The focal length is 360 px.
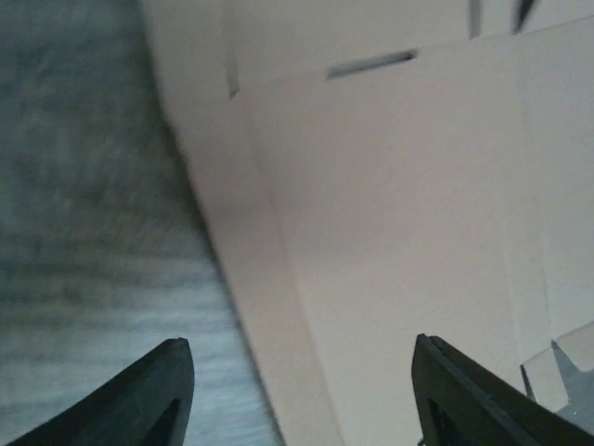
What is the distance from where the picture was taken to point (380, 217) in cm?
16.7

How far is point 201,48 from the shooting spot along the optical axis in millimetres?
125

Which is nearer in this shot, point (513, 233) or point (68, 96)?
point (68, 96)

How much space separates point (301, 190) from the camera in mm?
148

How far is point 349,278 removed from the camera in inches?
6.43

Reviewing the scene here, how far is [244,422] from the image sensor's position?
0.484ft

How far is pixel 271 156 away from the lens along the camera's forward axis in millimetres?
141

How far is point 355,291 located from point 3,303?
12.8cm

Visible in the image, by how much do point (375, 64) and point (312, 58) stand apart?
0.031 metres

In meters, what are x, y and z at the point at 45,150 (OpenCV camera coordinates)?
(-0.077, -0.023, 0.108)

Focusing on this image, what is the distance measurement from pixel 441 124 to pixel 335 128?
62 mm

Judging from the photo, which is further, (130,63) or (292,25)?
(292,25)

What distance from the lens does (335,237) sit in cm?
15.8

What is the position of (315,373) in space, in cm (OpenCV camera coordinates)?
(0.6, 6.5, 16.1)

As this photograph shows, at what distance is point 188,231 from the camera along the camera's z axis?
0.130 m

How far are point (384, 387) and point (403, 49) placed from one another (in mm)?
161

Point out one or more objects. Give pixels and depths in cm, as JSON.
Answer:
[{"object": "sheet", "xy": [391, 213], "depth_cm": 17.0}]

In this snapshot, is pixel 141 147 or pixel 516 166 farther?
pixel 516 166
